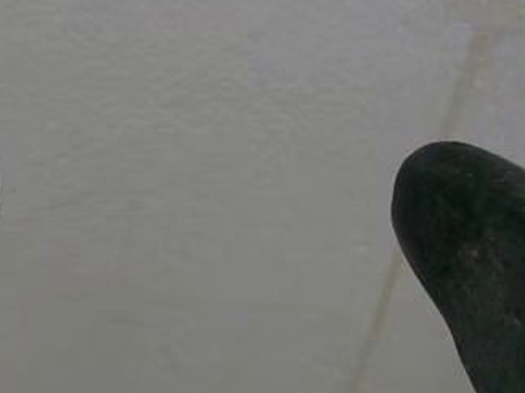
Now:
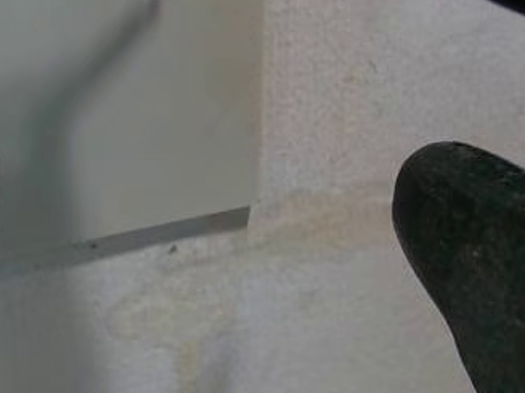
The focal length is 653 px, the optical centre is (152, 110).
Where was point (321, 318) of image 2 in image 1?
out of view
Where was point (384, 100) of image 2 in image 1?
out of view
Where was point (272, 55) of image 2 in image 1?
out of view
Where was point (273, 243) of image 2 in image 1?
out of view
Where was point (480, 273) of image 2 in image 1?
on the gripper
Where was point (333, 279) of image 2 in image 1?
out of view
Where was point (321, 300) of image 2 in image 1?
out of view
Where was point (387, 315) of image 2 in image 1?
out of view
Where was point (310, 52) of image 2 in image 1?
out of view
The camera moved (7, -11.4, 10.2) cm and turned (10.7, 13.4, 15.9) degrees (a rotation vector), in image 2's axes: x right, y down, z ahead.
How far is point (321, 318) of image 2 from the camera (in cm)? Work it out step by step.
Match in image 1: out of view, so can't triangulate
Depth by eye ≈ 31.1 cm
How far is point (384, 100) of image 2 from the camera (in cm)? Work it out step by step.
Match in image 1: out of view, so can't triangulate
Depth by eye ≈ 28.2 cm
